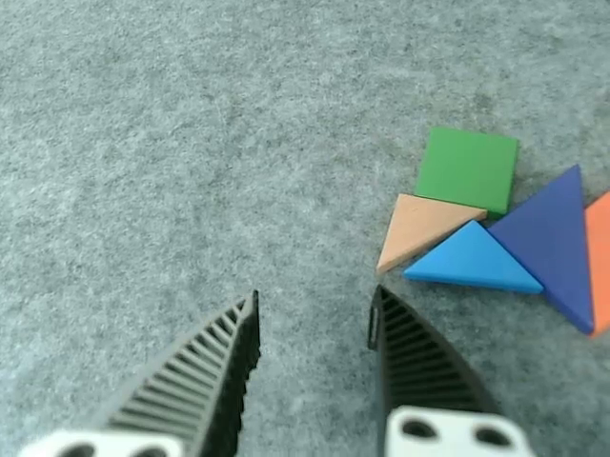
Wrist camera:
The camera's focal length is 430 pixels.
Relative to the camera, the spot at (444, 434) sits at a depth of 2.9 inches.
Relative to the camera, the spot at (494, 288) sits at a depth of 5.8 inches.
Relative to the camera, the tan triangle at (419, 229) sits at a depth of 6.3 inches.
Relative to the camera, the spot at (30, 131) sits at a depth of 9.4 inches.
